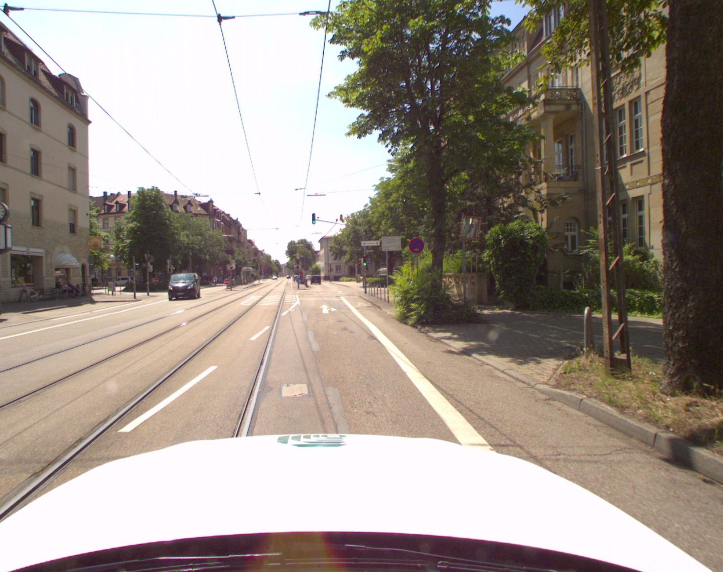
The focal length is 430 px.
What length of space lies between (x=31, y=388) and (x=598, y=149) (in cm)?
847

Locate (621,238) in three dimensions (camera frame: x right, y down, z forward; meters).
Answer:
(3.38, -0.63, 6.15)

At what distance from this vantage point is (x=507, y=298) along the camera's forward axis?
17.0 meters

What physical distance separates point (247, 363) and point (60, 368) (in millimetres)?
3242

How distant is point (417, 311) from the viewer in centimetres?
1423

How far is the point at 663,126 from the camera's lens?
17.5 ft

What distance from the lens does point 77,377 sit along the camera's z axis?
20.3ft

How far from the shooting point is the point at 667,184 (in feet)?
17.2

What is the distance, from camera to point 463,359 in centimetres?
825

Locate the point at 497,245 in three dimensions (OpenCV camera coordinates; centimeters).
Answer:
(491, -148, 1663)

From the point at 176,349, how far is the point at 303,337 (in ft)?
10.3

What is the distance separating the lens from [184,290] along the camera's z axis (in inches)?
1177

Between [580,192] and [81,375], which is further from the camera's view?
[580,192]

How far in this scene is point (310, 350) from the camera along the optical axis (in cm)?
867

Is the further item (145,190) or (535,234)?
(145,190)

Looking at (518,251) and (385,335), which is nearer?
(385,335)

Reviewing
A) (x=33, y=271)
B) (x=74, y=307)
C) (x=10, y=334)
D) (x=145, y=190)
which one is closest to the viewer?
(x=10, y=334)

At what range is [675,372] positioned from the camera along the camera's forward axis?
514 centimetres

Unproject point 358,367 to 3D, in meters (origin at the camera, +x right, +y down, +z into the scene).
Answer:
(-0.10, 1.34, 7.28)

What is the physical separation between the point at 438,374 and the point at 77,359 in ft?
21.8

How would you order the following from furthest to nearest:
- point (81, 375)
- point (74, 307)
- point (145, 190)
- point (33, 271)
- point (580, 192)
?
point (145, 190), point (33, 271), point (74, 307), point (580, 192), point (81, 375)

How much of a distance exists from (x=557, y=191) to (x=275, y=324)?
15.7 meters

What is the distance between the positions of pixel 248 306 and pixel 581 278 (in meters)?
16.3
